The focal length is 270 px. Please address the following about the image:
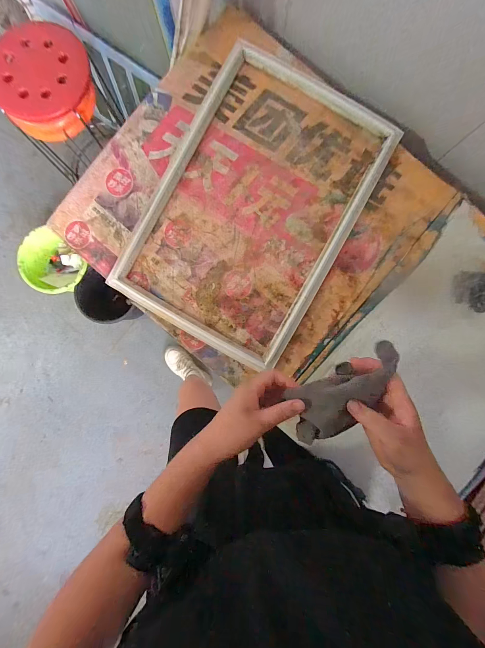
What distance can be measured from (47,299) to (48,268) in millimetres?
241

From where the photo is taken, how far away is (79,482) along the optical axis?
1351mm

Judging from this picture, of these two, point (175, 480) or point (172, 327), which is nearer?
point (175, 480)

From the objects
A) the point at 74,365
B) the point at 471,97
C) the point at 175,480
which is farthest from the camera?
the point at 74,365

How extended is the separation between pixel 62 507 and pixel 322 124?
1.84m

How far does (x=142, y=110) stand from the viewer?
518 millimetres

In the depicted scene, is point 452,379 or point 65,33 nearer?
point 452,379

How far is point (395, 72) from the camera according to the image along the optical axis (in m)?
0.48

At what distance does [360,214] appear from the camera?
512mm

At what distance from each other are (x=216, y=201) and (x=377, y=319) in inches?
14.60

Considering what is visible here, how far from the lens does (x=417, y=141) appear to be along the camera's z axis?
20.55 inches

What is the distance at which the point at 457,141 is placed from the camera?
504mm

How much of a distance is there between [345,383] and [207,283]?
0.31 m

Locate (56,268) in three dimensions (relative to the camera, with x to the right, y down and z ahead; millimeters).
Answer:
(-785, -232, 1150)

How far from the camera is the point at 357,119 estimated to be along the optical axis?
0.52 metres

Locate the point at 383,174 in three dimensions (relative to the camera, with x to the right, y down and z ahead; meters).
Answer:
(0.266, -0.281, 0.512)

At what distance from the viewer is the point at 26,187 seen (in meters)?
1.35

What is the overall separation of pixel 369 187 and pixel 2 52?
3.919 feet

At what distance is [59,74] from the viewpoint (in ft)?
2.77

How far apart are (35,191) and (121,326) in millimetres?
811

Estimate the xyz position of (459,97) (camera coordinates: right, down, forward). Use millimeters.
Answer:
(357, -372, 448)

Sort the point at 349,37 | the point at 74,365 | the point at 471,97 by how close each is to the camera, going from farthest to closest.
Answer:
the point at 74,365, the point at 349,37, the point at 471,97

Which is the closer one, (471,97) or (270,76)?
(471,97)
